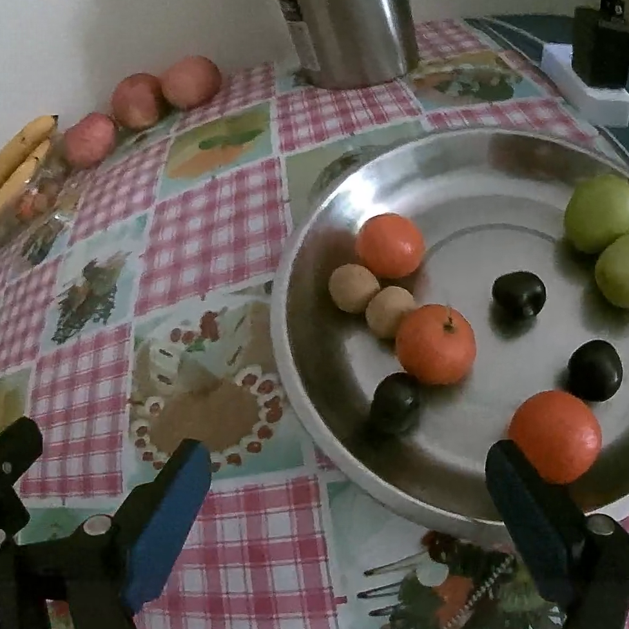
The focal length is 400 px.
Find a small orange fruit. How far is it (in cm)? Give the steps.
Location: (435, 344)
Endpoints: (395, 345), (475, 345)
Size in pixels = 475 - 395 = 80 px
True size ≈ 3.5 cm
Depth = focal length × true size / size in pixels = 400 × 3.5 / 80 = 17.5 cm
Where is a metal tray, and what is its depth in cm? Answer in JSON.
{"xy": [484, 196], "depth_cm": 22.9}
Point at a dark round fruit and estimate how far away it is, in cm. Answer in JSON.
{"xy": [596, 367], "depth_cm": 14.9}
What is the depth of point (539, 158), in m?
0.211
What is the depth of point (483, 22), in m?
0.366
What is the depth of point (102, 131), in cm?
38.3
